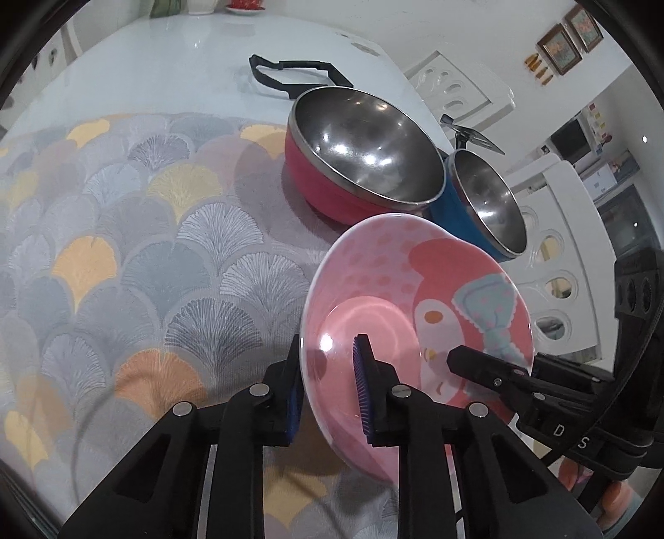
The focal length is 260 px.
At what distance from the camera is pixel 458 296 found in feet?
0.51

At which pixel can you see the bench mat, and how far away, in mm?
[124, 248], 122 mm

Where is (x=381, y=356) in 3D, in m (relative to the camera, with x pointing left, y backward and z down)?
(-0.035, -0.162, 0.053)

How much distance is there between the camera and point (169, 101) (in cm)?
18.6

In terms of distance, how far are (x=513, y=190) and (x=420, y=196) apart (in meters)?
0.33

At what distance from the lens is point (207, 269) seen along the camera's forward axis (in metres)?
0.14

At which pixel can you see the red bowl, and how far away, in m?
(361, 153), 0.192 m

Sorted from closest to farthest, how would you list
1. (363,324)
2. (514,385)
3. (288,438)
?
1. (288,438)
2. (514,385)
3. (363,324)

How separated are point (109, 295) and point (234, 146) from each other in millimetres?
148

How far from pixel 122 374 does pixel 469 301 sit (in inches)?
8.62

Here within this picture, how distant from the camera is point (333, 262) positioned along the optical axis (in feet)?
0.37

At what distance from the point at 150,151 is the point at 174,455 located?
0.21 metres

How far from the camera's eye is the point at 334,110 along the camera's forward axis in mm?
167

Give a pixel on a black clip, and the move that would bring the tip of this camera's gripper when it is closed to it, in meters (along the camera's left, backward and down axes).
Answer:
[290, 72], offset (0.056, -0.152, -0.335)

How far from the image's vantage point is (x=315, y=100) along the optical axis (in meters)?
0.15

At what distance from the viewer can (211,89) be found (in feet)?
0.71

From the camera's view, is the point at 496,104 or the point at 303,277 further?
the point at 496,104

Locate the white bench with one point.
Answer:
(166, 70)

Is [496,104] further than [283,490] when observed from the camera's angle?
Yes

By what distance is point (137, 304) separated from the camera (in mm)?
117

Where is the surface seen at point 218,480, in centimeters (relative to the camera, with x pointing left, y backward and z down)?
(2.6, -4.2, 4.8)

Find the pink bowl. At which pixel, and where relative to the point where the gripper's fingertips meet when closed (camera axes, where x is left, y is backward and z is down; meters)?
(414, 298), offset (-0.060, -0.041, -0.020)
